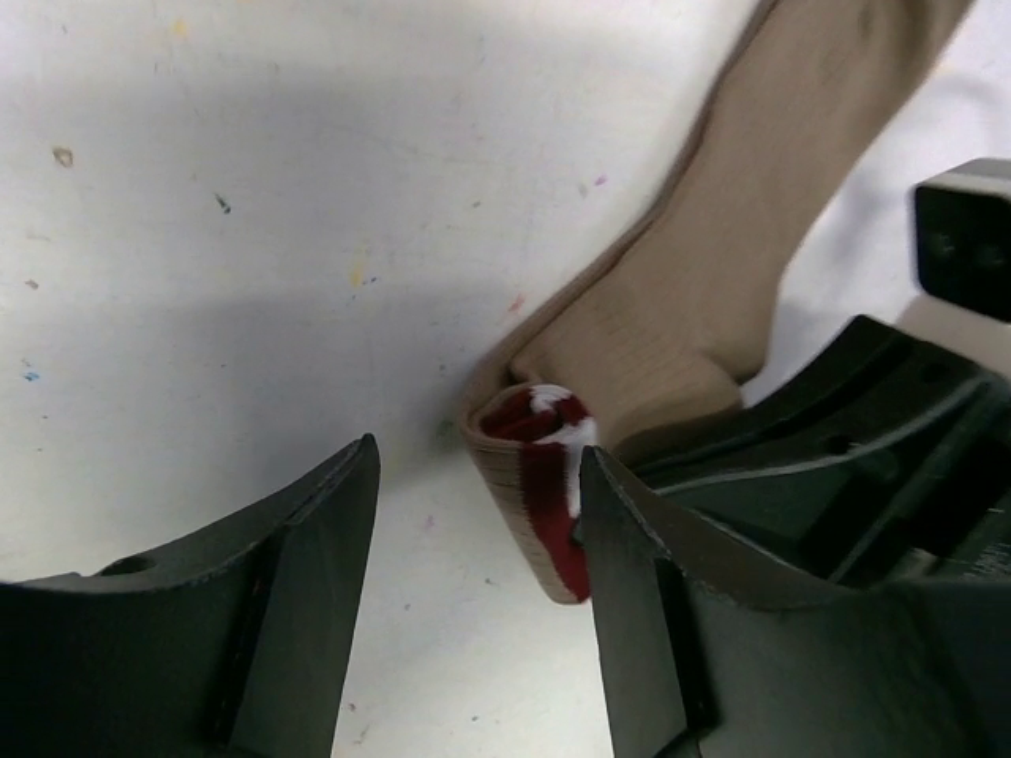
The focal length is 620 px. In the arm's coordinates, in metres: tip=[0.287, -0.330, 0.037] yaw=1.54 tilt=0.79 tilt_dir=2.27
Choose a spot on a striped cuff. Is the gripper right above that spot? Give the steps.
Striped cuff: pixel (537, 472)
Spot straight below the gripper: (427, 420)
Offset right in the picture ≈ 0.015 m
Offset up in the picture ≈ -0.009 m
Picture right, in the arm's axes = (cos(yaw), sin(yaw)) = (cos(1.54), sin(1.54)) = (0.031, 1.000)
Picture up, in the arm's axes = (-sin(yaw), cos(yaw)) = (-1.000, 0.031)
Move = offset right × picture right + offset up × picture up = 0.015 × (0.031, 1.000) + (-0.009) × (-1.000, 0.031) = (0.009, 0.015) m
Goal = tip + move = (0.287, -0.330) + (0.009, 0.015) = (0.296, -0.315) m
Length of the move = √(0.009² + 0.015²) = 0.017 m
Lined up (within 0.02 m)? 0.017 < 0.02, so yes
